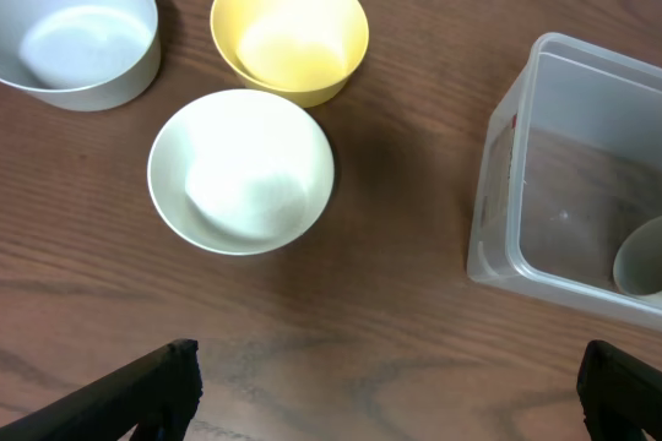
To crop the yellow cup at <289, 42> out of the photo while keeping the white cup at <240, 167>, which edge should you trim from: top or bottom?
top
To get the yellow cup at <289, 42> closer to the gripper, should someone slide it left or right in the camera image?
right
